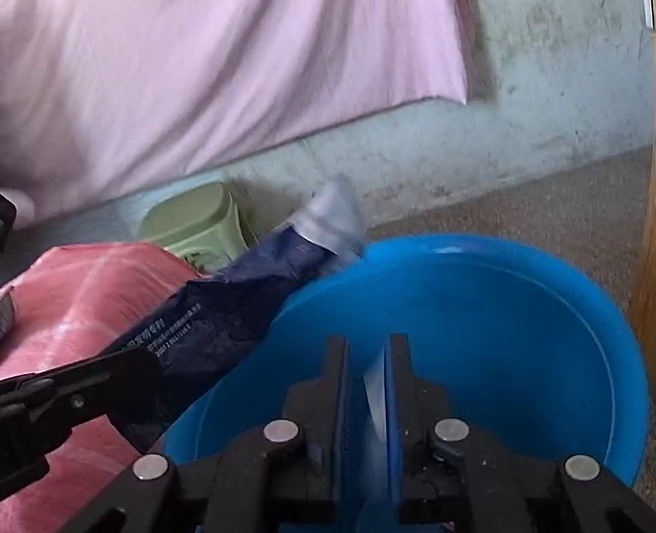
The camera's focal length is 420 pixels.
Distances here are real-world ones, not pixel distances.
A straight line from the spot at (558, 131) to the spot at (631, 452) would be 48.5 inches long.
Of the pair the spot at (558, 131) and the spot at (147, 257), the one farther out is the spot at (558, 131).
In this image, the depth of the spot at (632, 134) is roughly 44.1 inches.
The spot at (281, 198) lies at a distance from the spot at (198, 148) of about 10.6 inches.
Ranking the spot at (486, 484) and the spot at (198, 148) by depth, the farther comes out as the spot at (198, 148).
